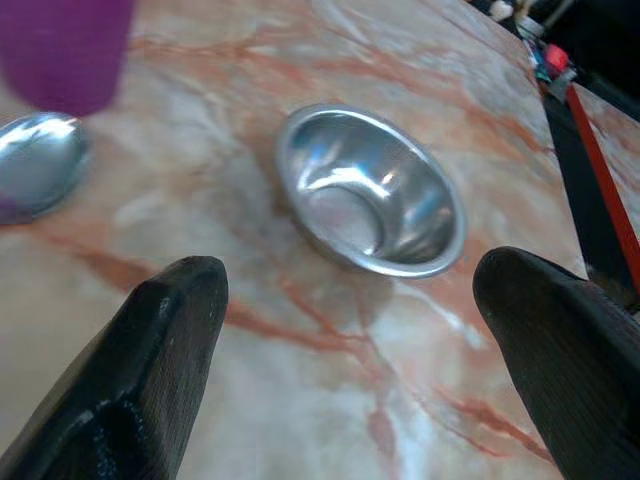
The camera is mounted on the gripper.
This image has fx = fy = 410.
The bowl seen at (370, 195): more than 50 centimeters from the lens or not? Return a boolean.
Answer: False
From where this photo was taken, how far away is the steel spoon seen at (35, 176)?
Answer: 17 centimeters, roughly.
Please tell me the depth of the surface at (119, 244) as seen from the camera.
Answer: Its depth is about 19 centimeters.
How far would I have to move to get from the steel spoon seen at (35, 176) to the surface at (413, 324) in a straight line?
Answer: Best guess: 20 centimeters.
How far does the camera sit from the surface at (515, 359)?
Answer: Close to 9 centimeters.
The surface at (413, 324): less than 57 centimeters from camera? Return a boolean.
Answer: True
